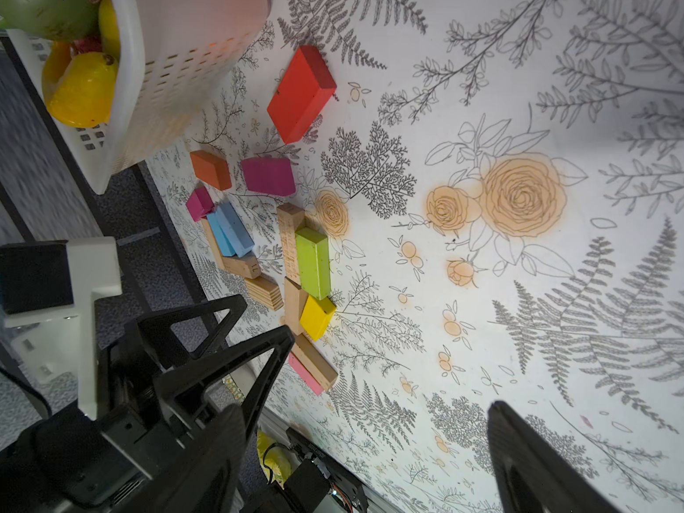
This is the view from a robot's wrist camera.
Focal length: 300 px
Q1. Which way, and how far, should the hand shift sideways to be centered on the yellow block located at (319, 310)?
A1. left: 4.6 cm

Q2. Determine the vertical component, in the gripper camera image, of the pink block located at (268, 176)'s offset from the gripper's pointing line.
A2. up: 2.5 cm

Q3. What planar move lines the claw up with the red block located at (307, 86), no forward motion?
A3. left: 3.9 cm / up: 9.1 cm

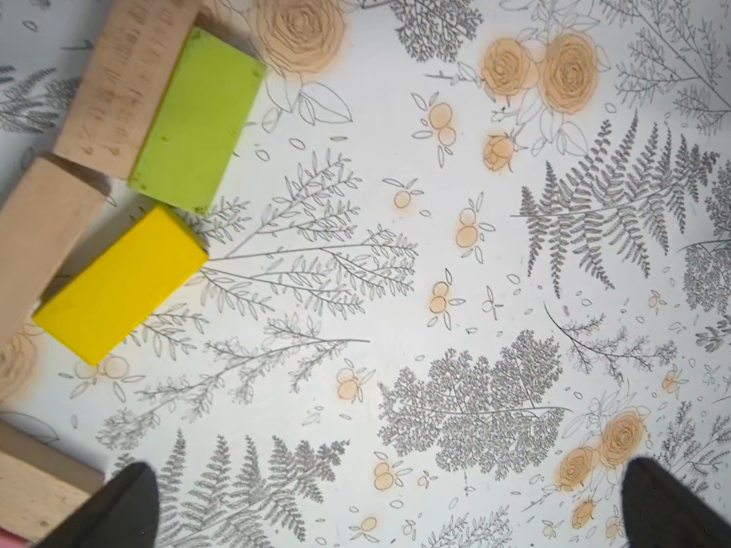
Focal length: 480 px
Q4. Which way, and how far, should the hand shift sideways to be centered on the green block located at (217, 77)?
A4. left: 6.2 cm

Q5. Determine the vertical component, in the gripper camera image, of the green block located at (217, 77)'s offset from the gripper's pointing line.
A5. up: 4.8 cm

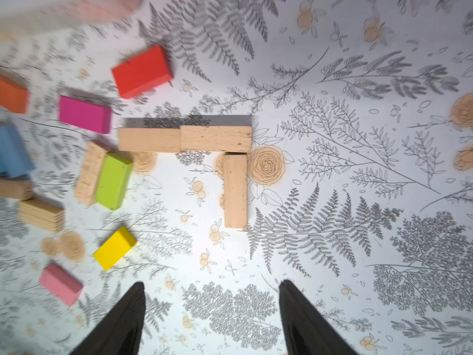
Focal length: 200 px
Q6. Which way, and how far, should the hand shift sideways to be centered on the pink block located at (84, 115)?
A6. left: 14.7 cm

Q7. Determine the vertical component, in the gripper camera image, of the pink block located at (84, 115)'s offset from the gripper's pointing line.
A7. up: 4.7 cm

